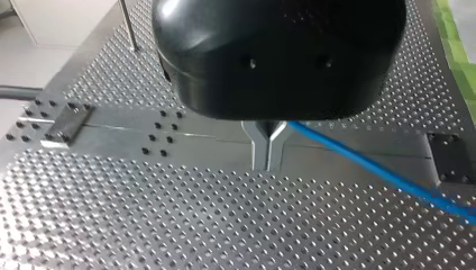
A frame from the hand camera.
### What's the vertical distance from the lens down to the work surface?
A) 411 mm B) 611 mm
A) 411 mm

